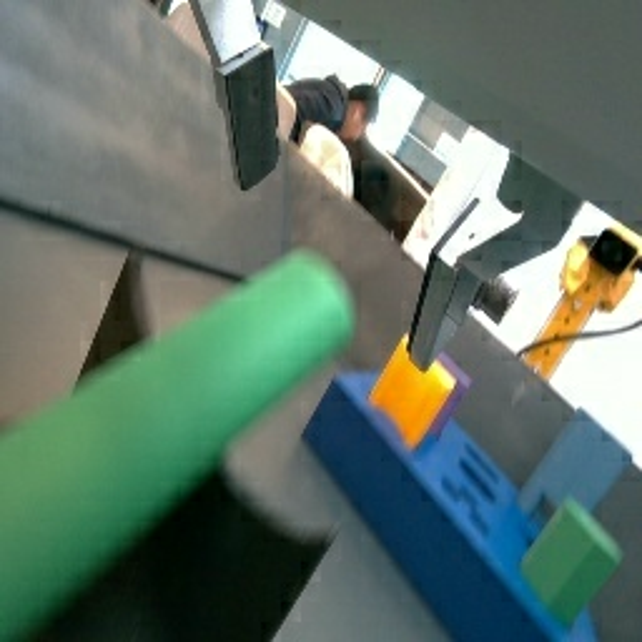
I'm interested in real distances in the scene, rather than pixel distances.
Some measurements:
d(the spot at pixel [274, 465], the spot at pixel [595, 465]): 32 cm.
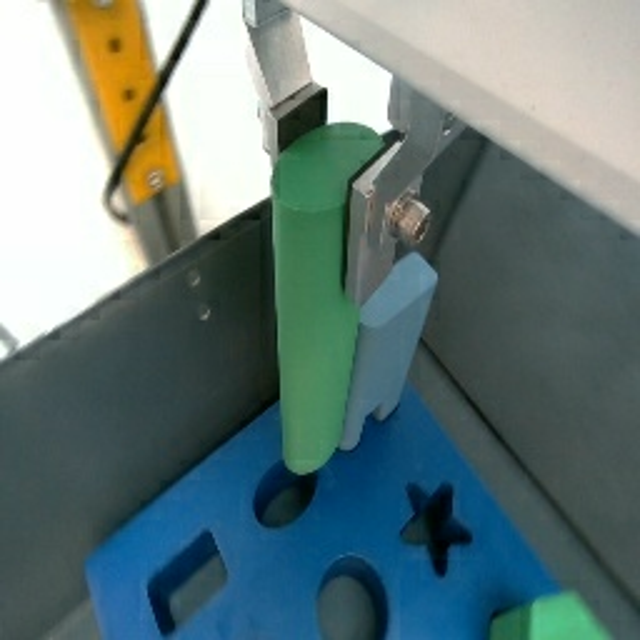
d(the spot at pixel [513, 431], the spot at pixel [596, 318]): 9 cm.
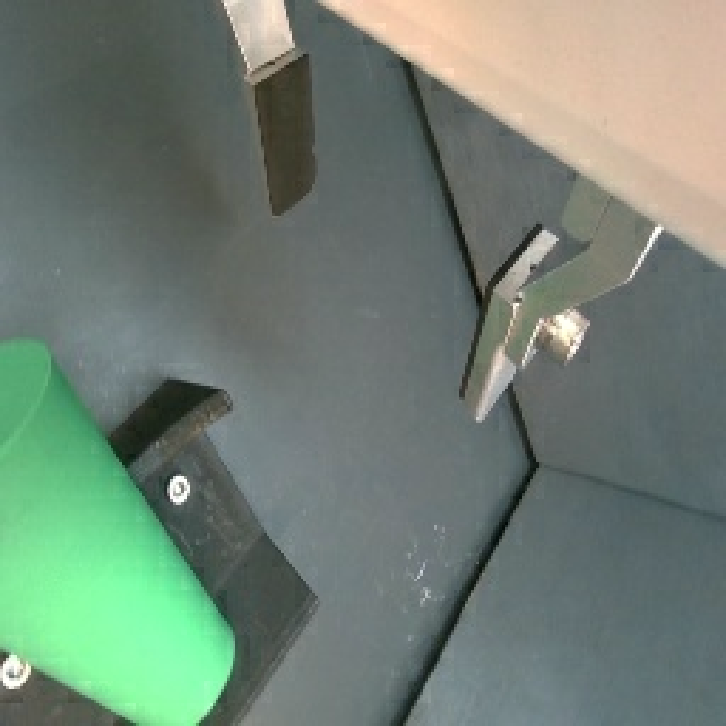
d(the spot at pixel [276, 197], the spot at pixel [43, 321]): 12 cm.
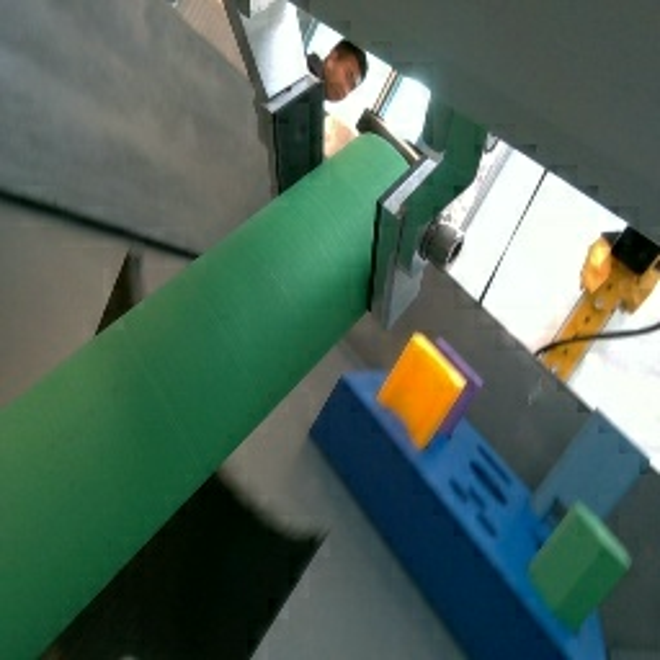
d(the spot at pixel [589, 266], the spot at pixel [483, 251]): 14 cm.
